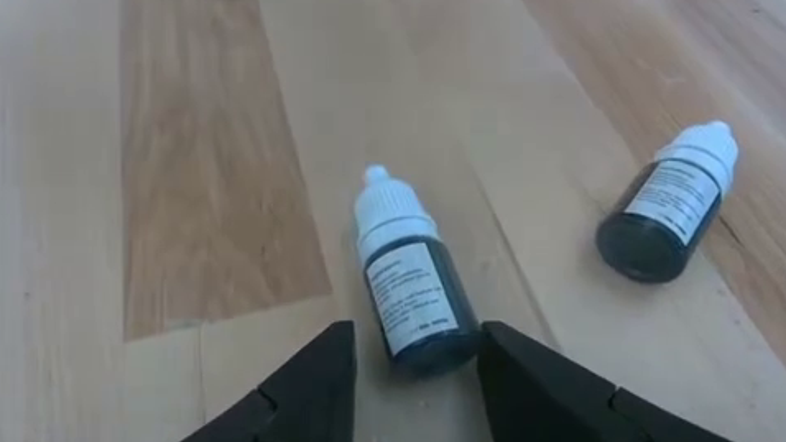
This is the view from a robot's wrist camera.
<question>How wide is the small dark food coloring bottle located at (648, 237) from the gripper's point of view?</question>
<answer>17mm</answer>
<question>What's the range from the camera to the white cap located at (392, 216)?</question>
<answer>112mm</answer>
